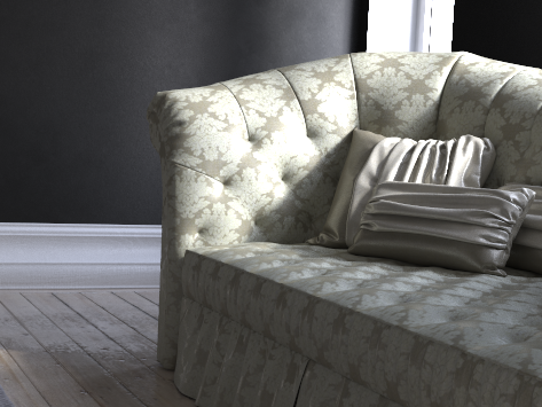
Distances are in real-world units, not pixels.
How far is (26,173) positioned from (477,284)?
9.97ft

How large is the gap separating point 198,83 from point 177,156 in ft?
6.57

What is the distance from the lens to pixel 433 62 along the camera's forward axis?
3.58 metres

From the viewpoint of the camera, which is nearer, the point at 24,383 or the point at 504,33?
the point at 24,383

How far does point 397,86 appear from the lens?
355 cm

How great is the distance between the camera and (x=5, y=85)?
16.2ft

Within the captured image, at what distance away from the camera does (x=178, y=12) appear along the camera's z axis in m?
5.25

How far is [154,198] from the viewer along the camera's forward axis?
5.27m

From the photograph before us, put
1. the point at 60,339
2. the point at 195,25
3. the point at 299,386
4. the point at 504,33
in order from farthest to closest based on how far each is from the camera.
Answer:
the point at 195,25
the point at 504,33
the point at 60,339
the point at 299,386

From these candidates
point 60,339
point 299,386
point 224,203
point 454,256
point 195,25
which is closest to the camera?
point 299,386

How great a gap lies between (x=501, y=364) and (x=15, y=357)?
217cm

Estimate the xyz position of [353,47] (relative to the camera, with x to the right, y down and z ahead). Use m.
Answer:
(0.46, -0.86, 5.67)

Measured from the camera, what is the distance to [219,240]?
3.36 metres

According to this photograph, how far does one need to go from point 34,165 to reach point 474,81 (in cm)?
243

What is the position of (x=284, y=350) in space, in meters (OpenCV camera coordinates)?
(0.03, 0.37, 2.55)

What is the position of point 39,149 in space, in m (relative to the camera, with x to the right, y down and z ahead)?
(-1.15, -0.27, 5.01)

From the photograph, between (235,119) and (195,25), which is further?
(195,25)

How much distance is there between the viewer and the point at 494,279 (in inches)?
105

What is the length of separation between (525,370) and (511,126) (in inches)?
66.7

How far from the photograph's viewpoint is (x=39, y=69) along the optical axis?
16.4ft

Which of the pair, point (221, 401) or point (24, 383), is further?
point (24, 383)

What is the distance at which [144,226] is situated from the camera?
5255mm

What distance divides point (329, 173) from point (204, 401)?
3.30ft
